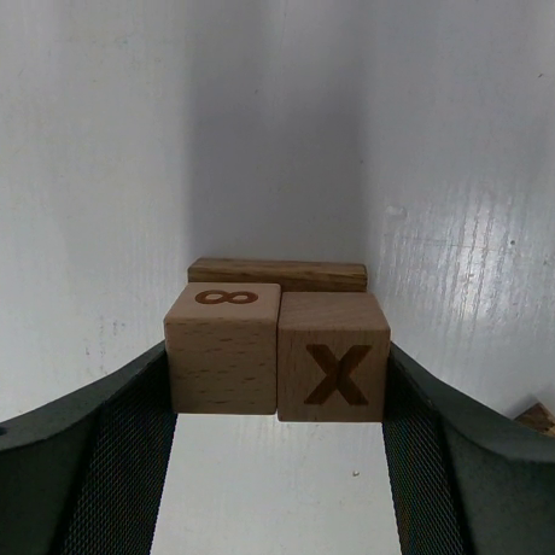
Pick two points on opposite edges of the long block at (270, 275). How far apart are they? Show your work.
True size ≈ 5.9 cm
Edge pixels: (188, 272), (367, 279)
Size in pixels = √((367 − 188)² + (279 − 272)²) = 179 px
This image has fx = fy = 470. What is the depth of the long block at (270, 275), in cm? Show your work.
Depth = focal length × true size ÷ size in pixels = 470 × 5.9 ÷ 179 = 15.5 cm
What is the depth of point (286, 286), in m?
0.155
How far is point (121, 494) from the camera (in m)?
0.098
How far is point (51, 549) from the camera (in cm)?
7.2
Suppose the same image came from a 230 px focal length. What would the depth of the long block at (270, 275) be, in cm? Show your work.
Depth = focal length × true size ÷ size in pixels = 230 × 5.9 ÷ 179 = 7.6 cm
